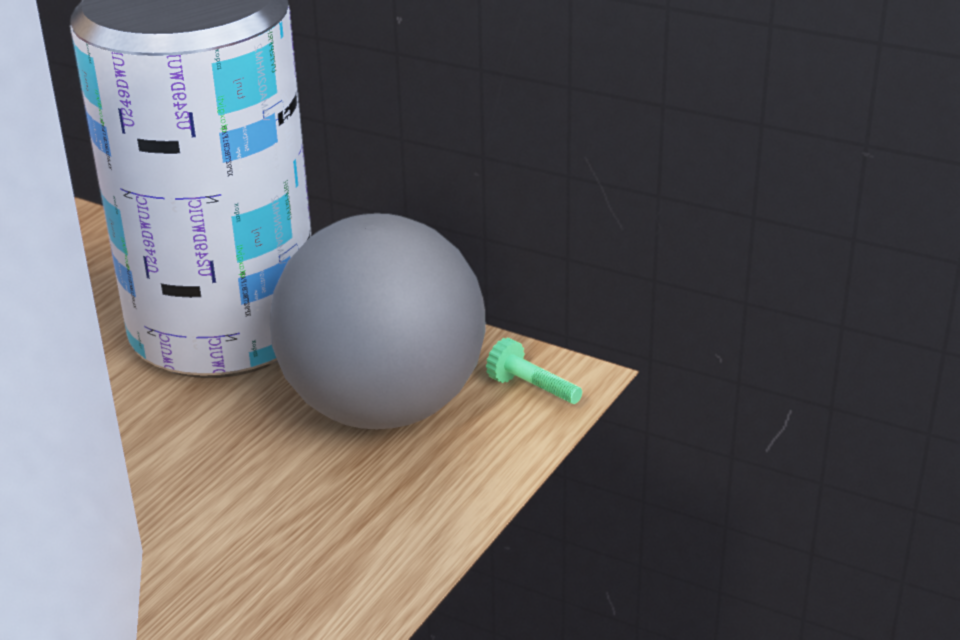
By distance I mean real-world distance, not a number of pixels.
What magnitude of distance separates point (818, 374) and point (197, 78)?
318mm

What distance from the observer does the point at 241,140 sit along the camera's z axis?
0.453 metres

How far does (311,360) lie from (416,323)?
3.3cm

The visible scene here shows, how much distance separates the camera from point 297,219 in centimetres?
48.6

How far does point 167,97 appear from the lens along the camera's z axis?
0.439m

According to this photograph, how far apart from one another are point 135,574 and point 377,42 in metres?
0.320

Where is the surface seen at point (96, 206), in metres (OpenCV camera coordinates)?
(-0.154, -0.046, 0.601)

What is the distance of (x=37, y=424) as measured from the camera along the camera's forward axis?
0.960ft

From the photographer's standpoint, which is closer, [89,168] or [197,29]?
[197,29]

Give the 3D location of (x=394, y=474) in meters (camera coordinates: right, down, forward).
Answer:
(-0.026, 0.047, 0.455)

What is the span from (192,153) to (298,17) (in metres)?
0.242

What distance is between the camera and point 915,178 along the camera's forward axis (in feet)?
1.878

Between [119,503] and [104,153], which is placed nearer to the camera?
[119,503]

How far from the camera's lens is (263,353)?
495 mm

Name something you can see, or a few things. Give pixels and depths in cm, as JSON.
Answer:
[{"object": "ball", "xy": [377, 321], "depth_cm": 43.1}, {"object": "bolt", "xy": [514, 364], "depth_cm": 48.6}]

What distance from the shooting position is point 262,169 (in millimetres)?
463

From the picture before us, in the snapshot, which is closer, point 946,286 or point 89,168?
point 946,286

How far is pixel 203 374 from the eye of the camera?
49.3 centimetres
